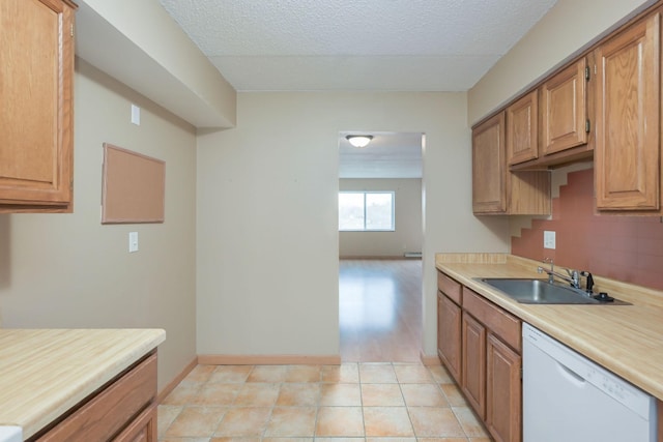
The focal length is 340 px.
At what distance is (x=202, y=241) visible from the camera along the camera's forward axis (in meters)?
3.04

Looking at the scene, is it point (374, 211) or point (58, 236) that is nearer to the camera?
point (58, 236)

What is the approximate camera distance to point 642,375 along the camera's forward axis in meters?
0.96

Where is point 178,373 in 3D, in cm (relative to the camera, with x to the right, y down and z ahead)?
(-123, 122, 270)

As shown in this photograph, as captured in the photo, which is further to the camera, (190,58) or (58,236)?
(190,58)

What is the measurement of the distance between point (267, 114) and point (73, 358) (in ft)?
7.98

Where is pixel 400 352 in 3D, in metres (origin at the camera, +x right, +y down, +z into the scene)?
(0.67, 1.29, 3.29)

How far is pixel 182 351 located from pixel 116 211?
1.40m

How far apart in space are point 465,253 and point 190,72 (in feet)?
8.50

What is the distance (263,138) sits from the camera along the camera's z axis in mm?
3035

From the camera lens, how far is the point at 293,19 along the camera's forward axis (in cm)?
191

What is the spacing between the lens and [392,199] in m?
10.3

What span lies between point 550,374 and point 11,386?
71.5 inches

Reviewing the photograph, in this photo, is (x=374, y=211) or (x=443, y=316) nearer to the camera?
(x=443, y=316)

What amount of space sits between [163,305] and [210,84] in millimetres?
1663

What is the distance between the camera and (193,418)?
7.36 ft

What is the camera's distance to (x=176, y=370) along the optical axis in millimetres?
2670

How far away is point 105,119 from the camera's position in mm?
1865

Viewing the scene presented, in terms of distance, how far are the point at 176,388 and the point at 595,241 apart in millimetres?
3099

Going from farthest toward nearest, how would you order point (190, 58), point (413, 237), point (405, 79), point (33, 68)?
point (413, 237)
point (405, 79)
point (190, 58)
point (33, 68)

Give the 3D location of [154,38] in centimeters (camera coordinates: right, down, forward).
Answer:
(-90, -93, 171)

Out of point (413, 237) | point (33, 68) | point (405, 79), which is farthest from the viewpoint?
point (413, 237)

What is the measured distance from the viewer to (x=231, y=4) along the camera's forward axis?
1799 mm
